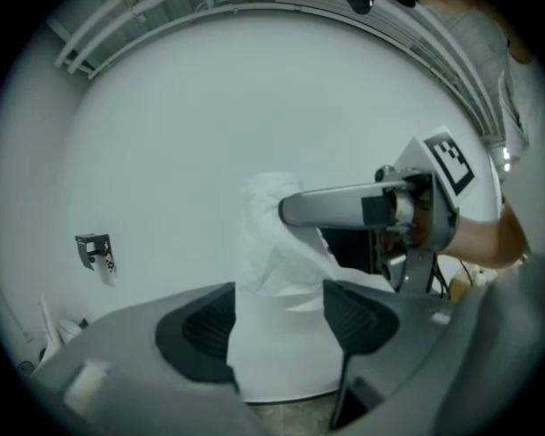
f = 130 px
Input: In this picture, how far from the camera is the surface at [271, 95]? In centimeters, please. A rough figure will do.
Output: Roughly 32 cm from the viewpoint.
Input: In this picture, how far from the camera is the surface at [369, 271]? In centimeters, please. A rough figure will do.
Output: Roughly 14 cm from the viewpoint.
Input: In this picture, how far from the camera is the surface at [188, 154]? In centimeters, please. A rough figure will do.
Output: Roughly 32 cm from the viewpoint.
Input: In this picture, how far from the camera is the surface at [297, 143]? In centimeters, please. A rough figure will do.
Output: Roughly 33 cm from the viewpoint.
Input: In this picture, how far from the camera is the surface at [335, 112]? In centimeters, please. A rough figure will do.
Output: Roughly 34 cm from the viewpoint.
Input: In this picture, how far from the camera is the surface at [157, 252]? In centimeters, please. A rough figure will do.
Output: Roughly 32 cm from the viewpoint.
